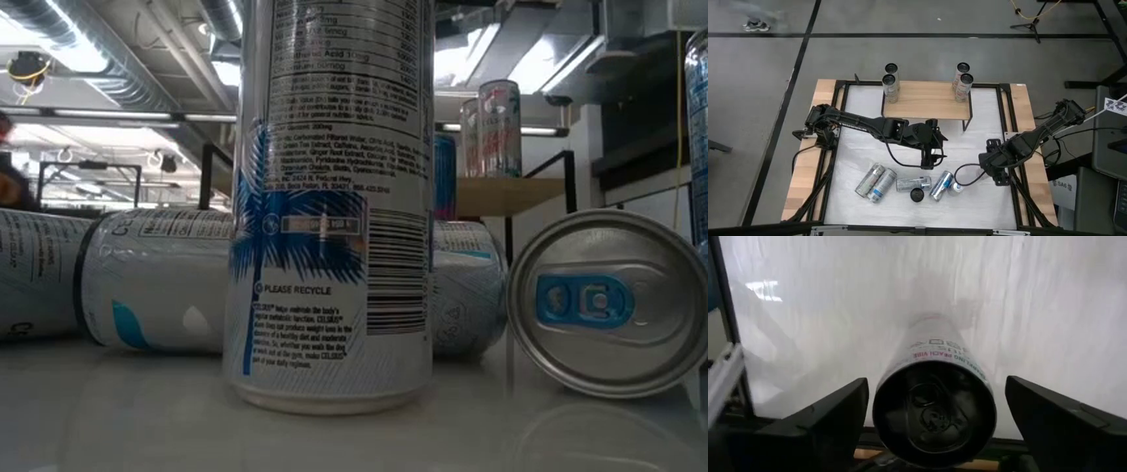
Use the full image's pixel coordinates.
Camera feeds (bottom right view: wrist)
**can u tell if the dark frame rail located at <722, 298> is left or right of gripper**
left

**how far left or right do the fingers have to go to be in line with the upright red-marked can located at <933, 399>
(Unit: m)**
left 0.003 metres

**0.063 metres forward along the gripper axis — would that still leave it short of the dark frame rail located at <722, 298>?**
yes

